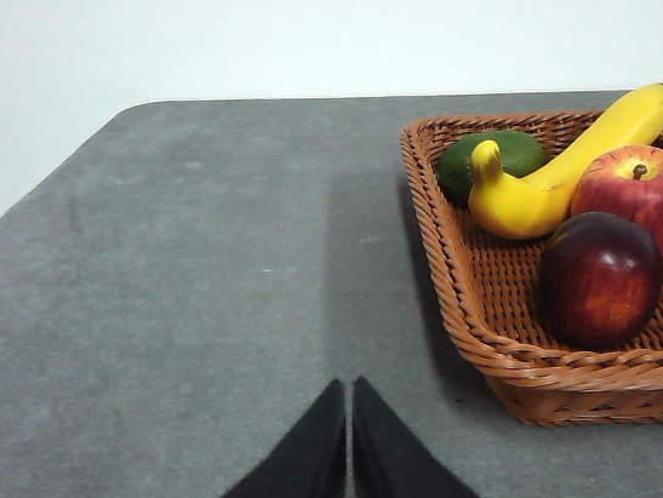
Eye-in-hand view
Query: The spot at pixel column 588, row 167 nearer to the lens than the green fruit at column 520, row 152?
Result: yes
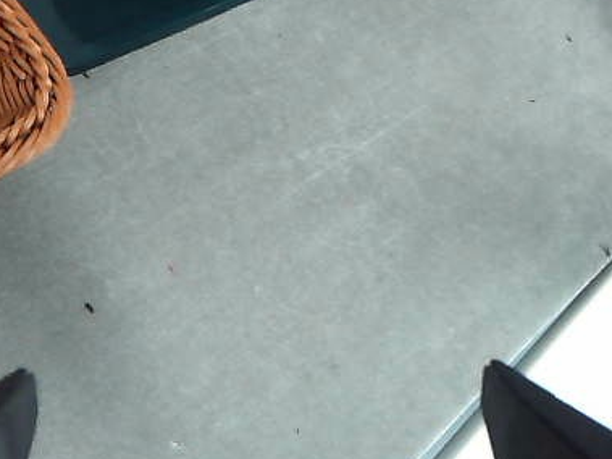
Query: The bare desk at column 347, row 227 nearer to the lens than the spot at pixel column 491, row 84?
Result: yes
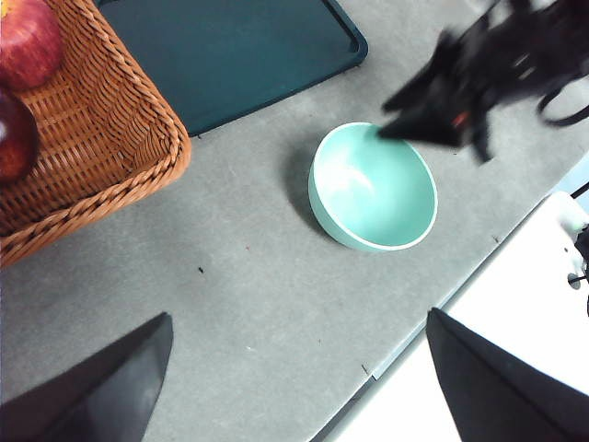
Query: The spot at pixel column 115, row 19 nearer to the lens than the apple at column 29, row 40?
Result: no
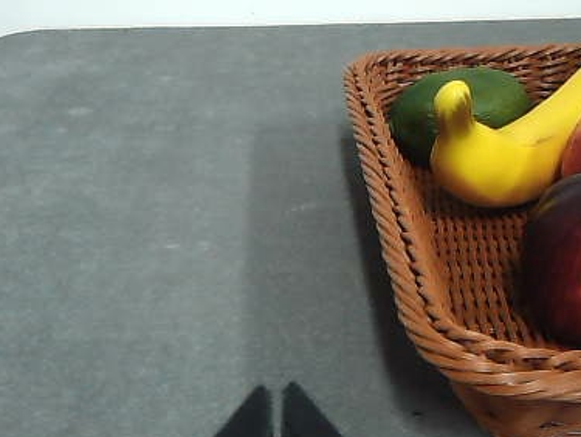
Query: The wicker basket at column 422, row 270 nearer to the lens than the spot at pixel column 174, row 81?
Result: yes
